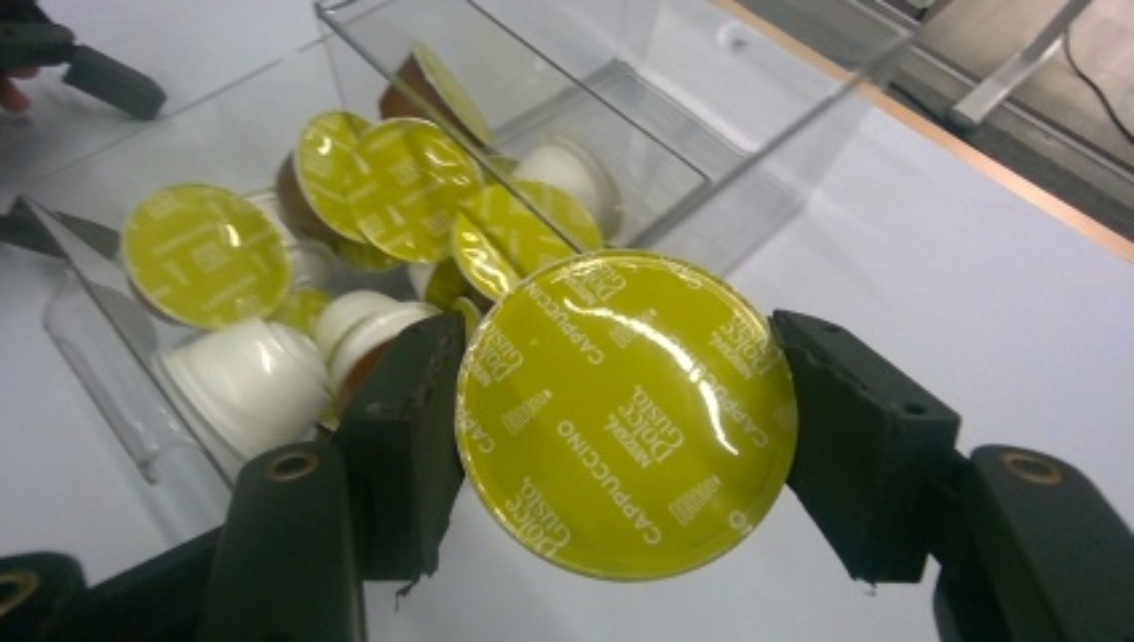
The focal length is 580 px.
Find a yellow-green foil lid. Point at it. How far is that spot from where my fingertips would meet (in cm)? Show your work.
Where the fingertips would meet: at (612, 354), depth: about 11.2 cm
Yellow-green foil lid: at (627, 394), depth: about 8.9 cm
Forward = object depth - fingertip depth = 8.9 - 11.2 = -2.3 cm
Right of the fingertips: about 0.1 cm
Down from the fingertips: about 0.5 cm
Total distance = sqrt(forward^2 + right^2 + down^2) = sqrt((-2.3)^2 + 0.1^2 + 0.5^2) = 2.4 cm
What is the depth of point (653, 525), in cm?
8.4
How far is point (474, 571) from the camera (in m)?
0.23
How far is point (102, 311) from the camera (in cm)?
16.0
